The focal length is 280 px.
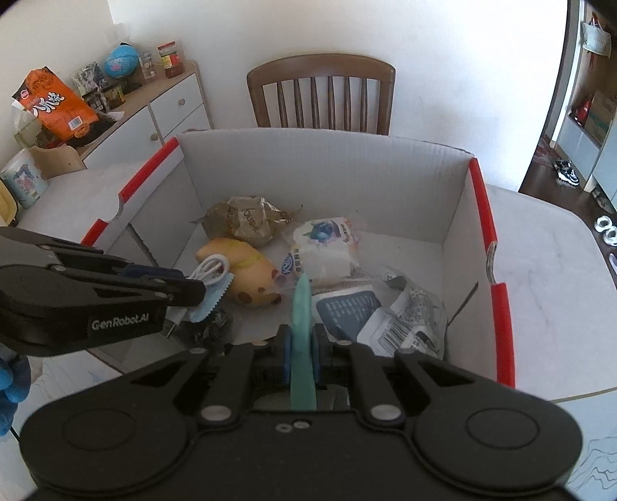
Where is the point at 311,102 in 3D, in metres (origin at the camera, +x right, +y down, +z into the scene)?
(0.031, -0.522, 0.827)

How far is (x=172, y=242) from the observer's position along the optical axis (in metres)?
0.271

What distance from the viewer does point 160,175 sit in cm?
23.3

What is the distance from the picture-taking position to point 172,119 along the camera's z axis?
2.500ft

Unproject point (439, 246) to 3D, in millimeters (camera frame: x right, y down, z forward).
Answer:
(137, -17, 263)

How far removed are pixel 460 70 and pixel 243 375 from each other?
1.006 m

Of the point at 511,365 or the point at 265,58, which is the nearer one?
the point at 511,365

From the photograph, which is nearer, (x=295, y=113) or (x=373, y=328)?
(x=373, y=328)

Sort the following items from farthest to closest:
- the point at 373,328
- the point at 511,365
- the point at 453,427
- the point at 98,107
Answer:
the point at 98,107
the point at 373,328
the point at 511,365
the point at 453,427

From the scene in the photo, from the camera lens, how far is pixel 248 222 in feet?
0.804

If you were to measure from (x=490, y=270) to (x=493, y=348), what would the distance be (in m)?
0.046

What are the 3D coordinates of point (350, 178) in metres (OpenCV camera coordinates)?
(0.042, -0.072, 0.236)

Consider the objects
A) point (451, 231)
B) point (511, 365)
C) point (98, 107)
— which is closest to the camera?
point (511, 365)

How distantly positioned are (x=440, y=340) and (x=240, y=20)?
1010 mm

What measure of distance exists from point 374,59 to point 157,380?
2.997ft

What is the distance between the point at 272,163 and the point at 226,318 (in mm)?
139

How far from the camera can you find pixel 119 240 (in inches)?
7.94

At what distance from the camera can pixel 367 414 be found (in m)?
0.055

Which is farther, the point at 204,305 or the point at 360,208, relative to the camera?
the point at 360,208

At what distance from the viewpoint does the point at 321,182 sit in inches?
9.81

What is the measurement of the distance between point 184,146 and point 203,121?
33.13 inches

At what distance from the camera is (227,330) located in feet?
0.723

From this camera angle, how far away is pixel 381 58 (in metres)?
0.702
